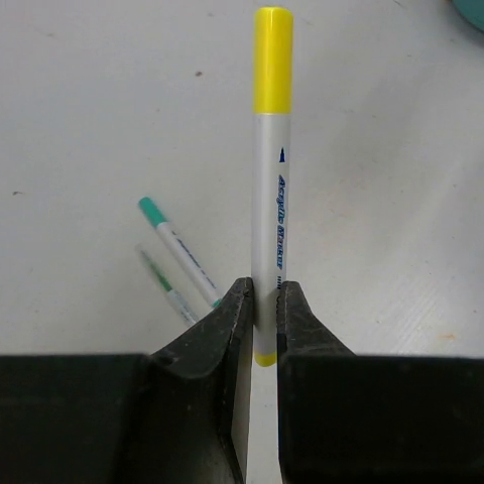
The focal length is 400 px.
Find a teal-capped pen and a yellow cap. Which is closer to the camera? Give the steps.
Teal-capped pen: at (182, 253), depth ≈ 34.9 cm
Yellow cap: at (273, 66), depth ≈ 11.9 cm
Depths: 11.9 < 34.9
Closer to the camera: yellow cap
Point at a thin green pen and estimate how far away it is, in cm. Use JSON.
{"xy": [165, 285], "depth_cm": 34.5}
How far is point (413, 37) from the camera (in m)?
0.41
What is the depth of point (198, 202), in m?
0.36
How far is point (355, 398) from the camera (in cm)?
3.2
